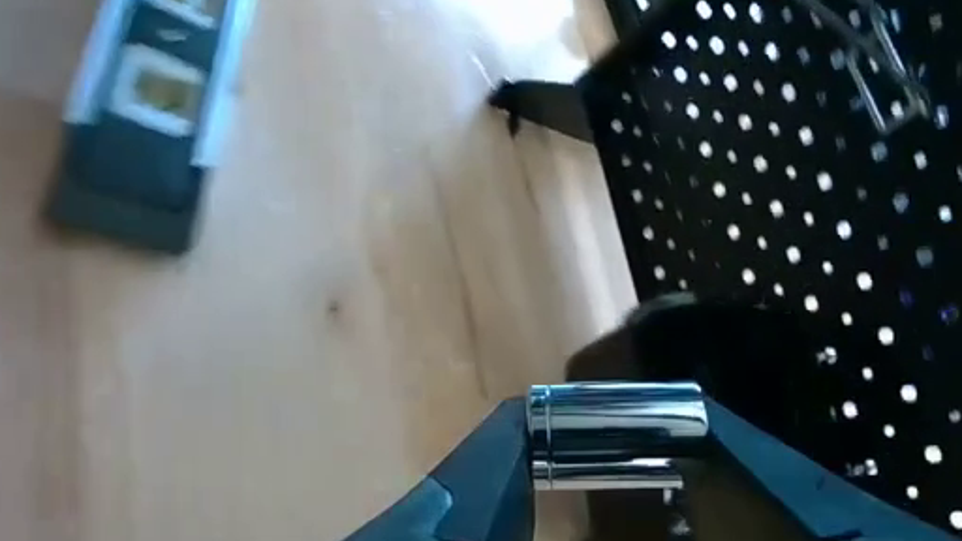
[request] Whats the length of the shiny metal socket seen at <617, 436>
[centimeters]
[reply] 2.6cm
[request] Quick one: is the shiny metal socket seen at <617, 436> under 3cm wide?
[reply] Yep
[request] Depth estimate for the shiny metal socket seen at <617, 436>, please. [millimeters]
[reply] 94mm
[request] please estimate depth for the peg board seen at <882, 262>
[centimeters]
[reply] 26.1cm
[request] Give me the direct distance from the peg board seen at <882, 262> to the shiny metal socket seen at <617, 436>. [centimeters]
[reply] 21.6cm
